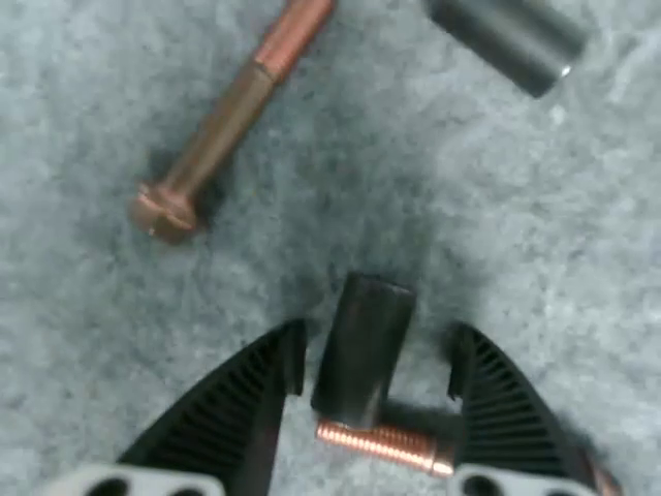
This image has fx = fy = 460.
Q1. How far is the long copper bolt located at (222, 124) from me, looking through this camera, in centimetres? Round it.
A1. It's roughly 11 centimetres from the lens.

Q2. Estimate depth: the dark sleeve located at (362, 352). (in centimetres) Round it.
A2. Roughly 11 centimetres.

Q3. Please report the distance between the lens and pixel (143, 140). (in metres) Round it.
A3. 0.12 metres, roughly.

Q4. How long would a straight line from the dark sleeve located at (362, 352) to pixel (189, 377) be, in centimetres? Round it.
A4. Around 5 centimetres, point to point.

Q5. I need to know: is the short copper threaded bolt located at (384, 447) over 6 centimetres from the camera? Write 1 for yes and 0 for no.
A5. 1

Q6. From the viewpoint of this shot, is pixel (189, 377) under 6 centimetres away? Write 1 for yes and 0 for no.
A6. 0

